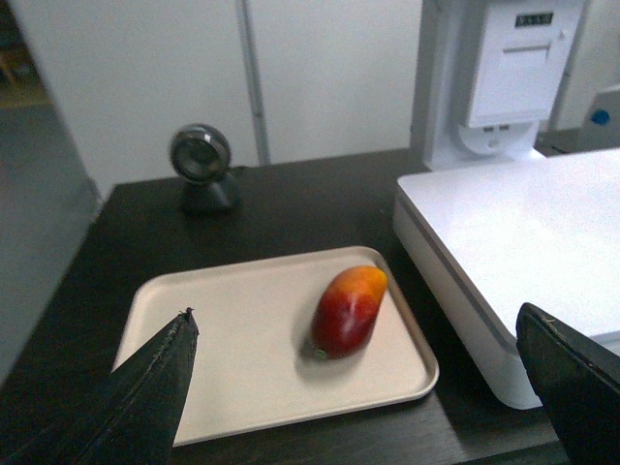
<question>What is the distance that the fingertips are from the dark red mango? Reply in plain English.</question>
<answer>Distance from the fingertips to the dark red mango: 265 mm.</answer>
<question>Would the gripper have to move left or right to meet the beige tray? Reply in plain English.</question>
<answer>In the photo, the beige tray is found to the left of the gripper.</answer>
<question>Still short of the beige tray after the jaws advance 85 mm straight ahead? True or false?</question>
<answer>true</answer>
